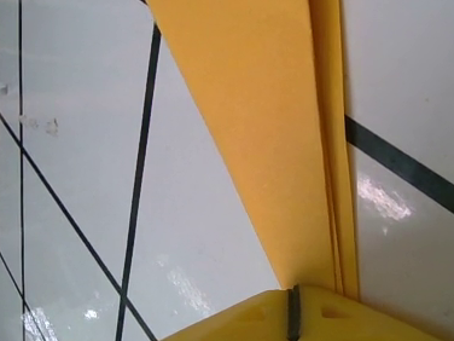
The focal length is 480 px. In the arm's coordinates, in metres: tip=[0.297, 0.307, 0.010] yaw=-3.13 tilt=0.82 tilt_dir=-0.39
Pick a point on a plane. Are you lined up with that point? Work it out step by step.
Plane: pixel (220, 27)
Going straight down, the gripper lands at: (309, 309)
Gap right in the picture ≈ -0.012 m
Gap up in the picture ≈ 0.056 m
Picture right, in the arm's axes = (cos(yaw), sin(yaw)) = (cos(-3.13), sin(-3.13)) = (-1.000, -0.012)
Picture up, in the arm's axes = (-sin(yaw), cos(yaw)) = (0.012, -1.000)
Move = gap right × picture right + gap up × picture up = -0.012 × (-1.000, -0.012) + 0.056 × (0.012, -1.000) = (0.013, -0.056) m
Target = tip + move = (0.297, 0.307) + (0.013, -0.056) = (0.310, 0.251) m
Distance to move = √(0.013² + (-0.056)²) = 0.057 m
Lined up (within 0.02 m)? 0.057 ≥ 0.02, so no
